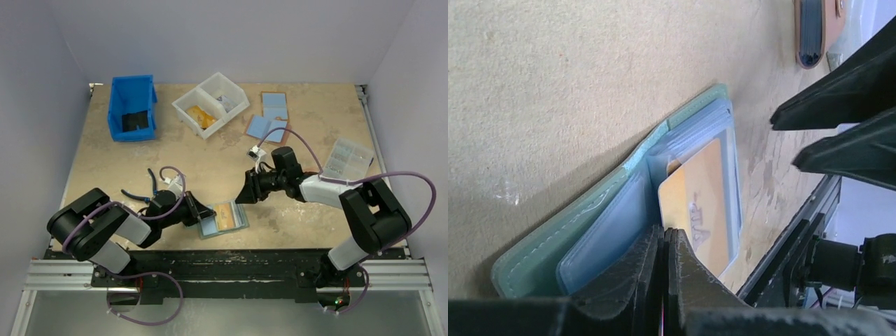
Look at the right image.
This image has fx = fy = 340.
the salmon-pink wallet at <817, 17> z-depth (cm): 31.4
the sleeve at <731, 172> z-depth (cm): 19.0
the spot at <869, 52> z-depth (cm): 18.5
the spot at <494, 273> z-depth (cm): 10.1
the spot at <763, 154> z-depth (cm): 29.6
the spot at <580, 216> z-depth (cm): 11.9
